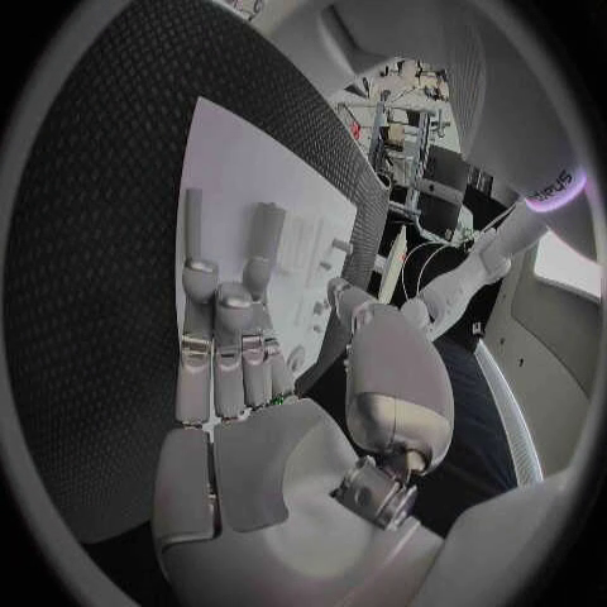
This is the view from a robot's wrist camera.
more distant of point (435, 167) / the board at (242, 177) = point (435, 167)
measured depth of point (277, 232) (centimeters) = 21.8
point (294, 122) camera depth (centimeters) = 17.1
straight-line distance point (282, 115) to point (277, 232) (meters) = 0.122
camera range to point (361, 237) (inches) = 19.1
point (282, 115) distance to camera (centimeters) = 15.6
